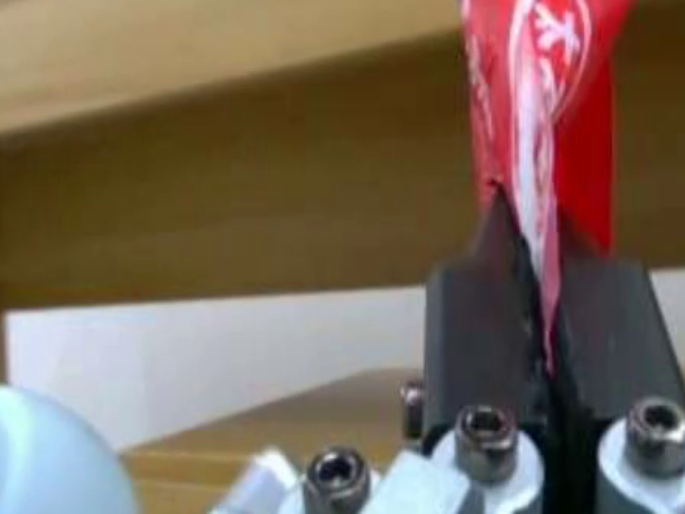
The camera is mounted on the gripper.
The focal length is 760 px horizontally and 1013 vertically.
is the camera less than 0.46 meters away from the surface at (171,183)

No

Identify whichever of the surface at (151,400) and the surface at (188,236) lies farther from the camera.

The surface at (151,400) is more distant.

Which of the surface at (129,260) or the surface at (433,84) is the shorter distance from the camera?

The surface at (433,84) is nearer.

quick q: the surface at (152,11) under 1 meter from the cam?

Yes

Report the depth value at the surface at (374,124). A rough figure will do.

Estimated at 0.83 meters.

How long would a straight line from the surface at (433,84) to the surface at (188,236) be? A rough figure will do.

approx 0.35 meters

